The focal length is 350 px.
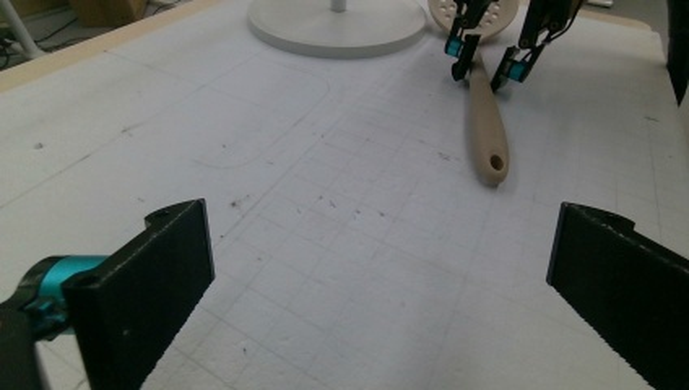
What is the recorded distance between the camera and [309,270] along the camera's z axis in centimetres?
18.2

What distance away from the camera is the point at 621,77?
14.04 inches

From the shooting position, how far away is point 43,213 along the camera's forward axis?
200 millimetres

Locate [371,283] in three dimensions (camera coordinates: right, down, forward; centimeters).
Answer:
(1.3, 4.4, 17.8)

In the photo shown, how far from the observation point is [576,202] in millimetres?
226

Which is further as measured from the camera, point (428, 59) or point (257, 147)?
point (428, 59)

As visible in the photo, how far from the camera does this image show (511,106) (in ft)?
1.00

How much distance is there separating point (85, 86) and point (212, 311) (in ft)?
0.84

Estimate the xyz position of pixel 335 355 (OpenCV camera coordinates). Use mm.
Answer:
(-4, 69, 152)

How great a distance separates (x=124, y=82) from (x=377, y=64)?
0.23 metres

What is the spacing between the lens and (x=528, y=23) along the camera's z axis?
270mm

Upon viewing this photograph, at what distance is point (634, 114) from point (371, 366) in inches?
12.65

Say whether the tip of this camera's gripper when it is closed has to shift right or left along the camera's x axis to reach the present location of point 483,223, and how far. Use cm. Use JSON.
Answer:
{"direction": "right", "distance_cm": 7.3}

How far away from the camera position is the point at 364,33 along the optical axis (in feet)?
1.22

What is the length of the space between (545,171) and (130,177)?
0.912 ft

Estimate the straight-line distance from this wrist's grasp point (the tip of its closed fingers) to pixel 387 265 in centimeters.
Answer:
7.9

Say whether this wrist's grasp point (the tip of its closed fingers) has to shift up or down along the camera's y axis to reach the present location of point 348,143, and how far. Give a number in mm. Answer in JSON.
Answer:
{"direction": "up", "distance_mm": 45}

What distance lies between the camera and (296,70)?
1.089 feet

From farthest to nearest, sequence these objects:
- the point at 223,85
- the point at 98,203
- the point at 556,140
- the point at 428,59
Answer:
the point at 428,59 > the point at 223,85 > the point at 556,140 > the point at 98,203

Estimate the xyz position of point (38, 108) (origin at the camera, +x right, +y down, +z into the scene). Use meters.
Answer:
(-0.240, -0.068, 0.274)

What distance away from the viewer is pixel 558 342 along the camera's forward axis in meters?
0.16

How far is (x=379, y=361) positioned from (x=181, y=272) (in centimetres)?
10.4

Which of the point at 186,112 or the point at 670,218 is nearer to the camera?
the point at 670,218

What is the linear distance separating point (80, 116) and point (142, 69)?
0.262 ft

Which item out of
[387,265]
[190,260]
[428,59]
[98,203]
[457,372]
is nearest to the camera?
[190,260]

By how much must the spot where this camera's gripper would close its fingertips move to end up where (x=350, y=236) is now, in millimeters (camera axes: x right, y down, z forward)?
(-7, 16, 85)
